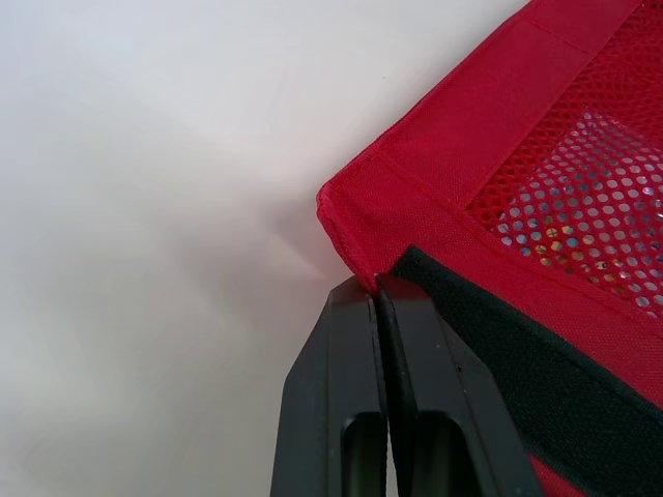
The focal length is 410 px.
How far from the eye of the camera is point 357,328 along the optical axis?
2.73 inches

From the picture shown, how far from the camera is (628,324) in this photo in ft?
0.332

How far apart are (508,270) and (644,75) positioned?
9.5 centimetres

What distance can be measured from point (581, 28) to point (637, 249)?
0.276 feet

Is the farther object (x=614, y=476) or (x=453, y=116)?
(x=453, y=116)

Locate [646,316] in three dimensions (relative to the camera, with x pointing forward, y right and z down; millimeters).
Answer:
(103, 80, 17)

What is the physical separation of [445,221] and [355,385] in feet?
0.201

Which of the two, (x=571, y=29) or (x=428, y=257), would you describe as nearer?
(x=428, y=257)

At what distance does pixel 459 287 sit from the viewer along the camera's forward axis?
0.323ft

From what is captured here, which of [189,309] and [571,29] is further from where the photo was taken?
[571,29]

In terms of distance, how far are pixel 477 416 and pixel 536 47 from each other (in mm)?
134

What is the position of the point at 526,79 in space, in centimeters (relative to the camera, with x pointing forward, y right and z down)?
(13.5, 6.4, -5.7)

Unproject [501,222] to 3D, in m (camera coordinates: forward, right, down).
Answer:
(0.111, 0.046, -0.007)

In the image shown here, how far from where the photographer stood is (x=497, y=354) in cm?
9.3

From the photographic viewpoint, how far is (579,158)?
0.406 ft

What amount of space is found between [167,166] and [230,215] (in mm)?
25

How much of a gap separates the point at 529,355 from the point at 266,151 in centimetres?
9.0

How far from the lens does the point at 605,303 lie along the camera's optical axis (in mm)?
104

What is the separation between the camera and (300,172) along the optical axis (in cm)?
12.3

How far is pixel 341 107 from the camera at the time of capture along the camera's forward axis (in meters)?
0.131

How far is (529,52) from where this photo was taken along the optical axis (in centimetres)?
13.9
